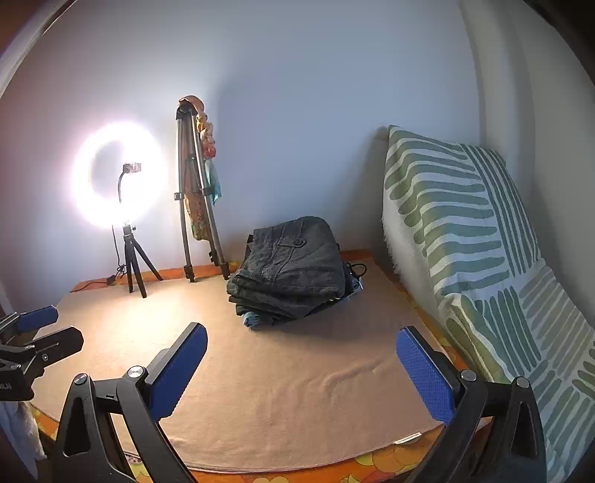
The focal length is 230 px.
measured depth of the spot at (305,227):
0.576 m.
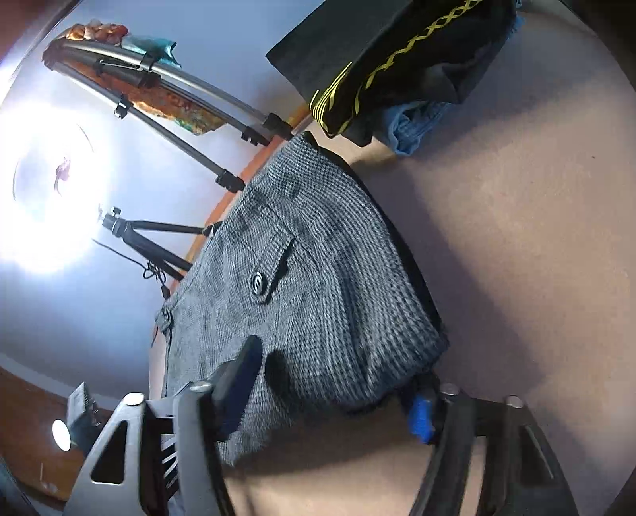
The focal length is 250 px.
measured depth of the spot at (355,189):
0.134 m.
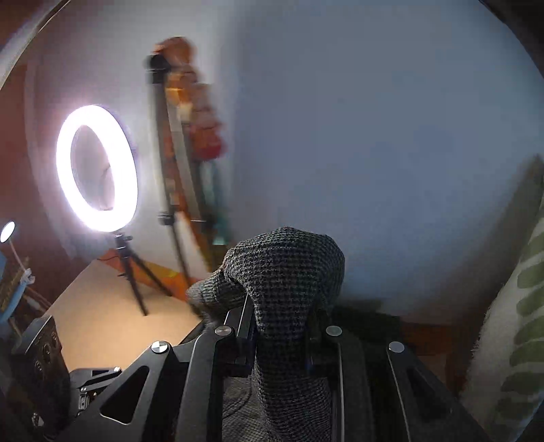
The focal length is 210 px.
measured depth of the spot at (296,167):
0.256 m.
